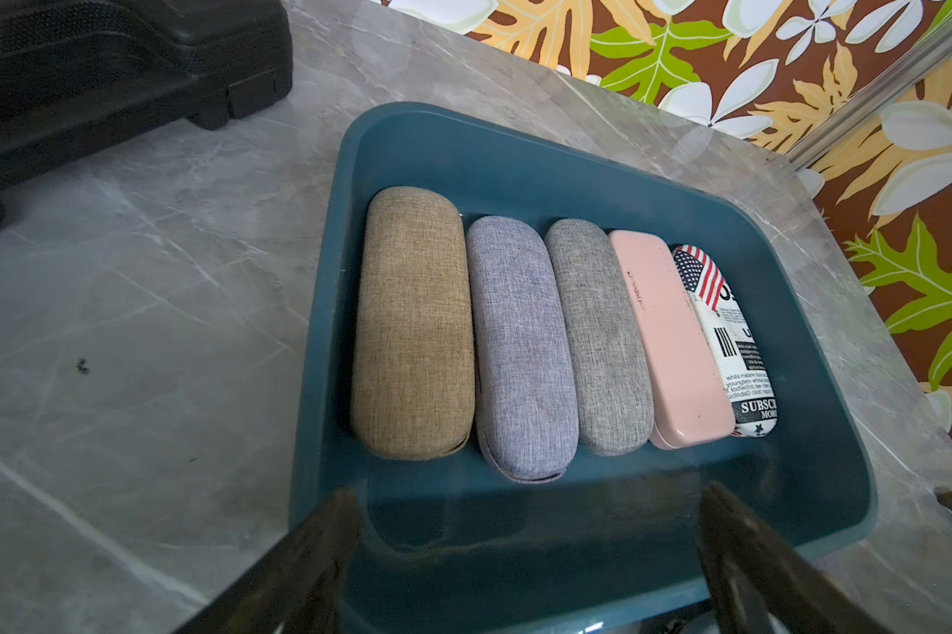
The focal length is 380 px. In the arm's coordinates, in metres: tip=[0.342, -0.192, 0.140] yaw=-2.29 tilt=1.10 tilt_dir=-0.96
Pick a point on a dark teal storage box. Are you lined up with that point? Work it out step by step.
Dark teal storage box: at (483, 553)
Where the gripper would land if lowered vertically: (421, 532)
Offset right in the picture: about 0.033 m
Offset up in the picture: about -0.009 m
Picture right, in the arm's axes = (cos(yaw), sin(yaw)) = (cos(-2.29), sin(-2.29)) = (-0.659, -0.752)
Picture up, in the arm's axes = (-sin(yaw), cos(yaw)) = (0.752, -0.659)
Move = offset right * picture right + offset up * picture up = 0.033 * (-0.659, -0.752) + (-0.009) * (0.752, -0.659) = (-0.029, -0.019) m
Target = tip + move = (0.342, -0.192) + (-0.029, -0.019) = (0.313, -0.211) m
Length of the move = sqrt((-0.029)^2 + (-0.019)^2) = 0.035 m
Lined up (within 0.02 m)? 0.035 >= 0.02, so no
